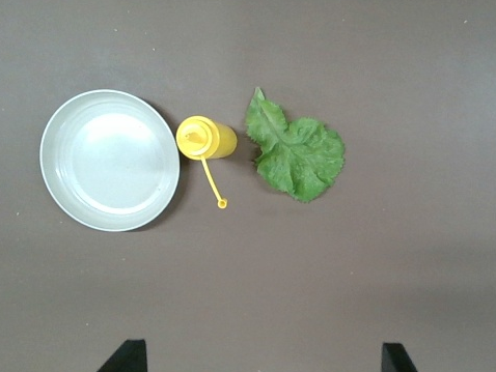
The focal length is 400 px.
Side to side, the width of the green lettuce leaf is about 14.4 centimetres.
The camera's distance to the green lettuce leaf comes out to 56.8 centimetres.
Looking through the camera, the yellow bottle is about 43.0 centimetres away.
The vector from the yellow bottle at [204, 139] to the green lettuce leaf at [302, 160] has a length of 17.5 centimetres.
